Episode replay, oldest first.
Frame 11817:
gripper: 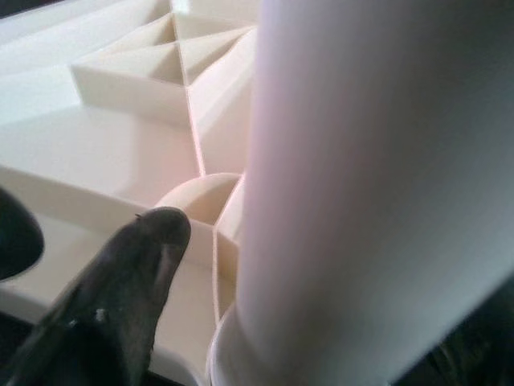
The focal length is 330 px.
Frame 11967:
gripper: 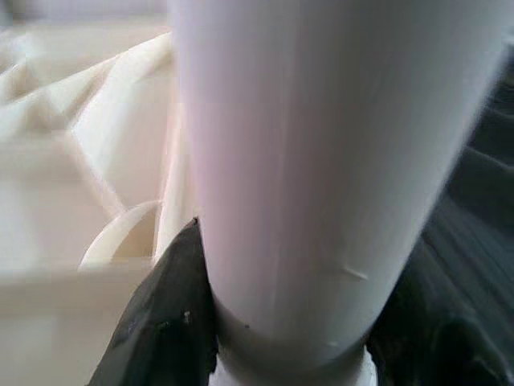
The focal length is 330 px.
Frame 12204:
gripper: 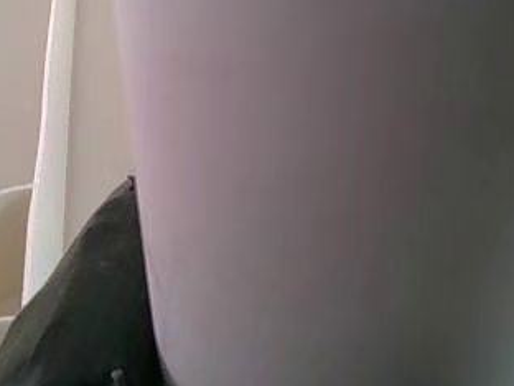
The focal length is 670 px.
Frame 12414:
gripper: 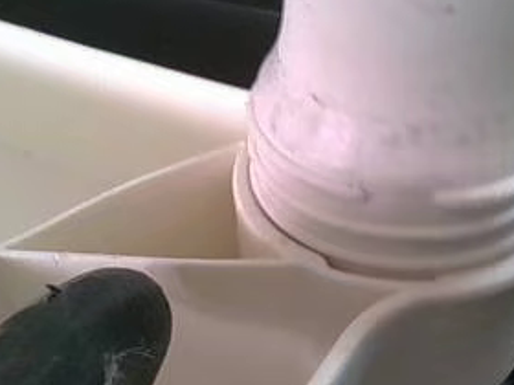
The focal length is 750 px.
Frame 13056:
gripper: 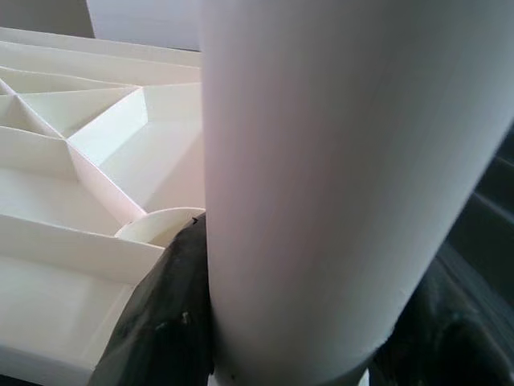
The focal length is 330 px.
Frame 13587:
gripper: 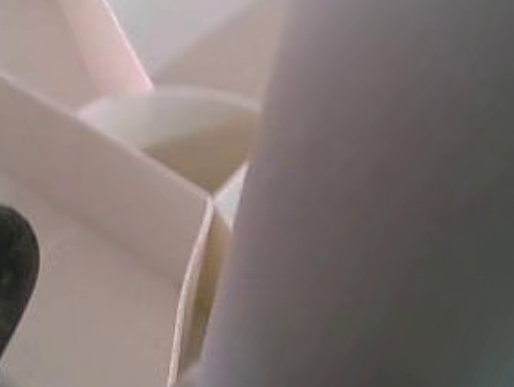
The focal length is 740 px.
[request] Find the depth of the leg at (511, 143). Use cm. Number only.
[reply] 5.7
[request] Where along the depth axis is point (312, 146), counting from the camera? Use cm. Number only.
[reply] 7.1
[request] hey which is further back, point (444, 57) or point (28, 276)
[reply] point (28, 276)
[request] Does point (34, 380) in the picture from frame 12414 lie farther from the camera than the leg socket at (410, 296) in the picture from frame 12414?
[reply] no
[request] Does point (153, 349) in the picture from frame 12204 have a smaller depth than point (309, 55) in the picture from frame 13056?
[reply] no
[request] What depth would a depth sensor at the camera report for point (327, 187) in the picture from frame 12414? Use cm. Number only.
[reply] 11.9
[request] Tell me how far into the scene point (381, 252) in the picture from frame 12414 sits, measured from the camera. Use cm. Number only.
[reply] 12.1
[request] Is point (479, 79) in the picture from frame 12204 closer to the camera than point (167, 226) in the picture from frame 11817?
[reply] yes
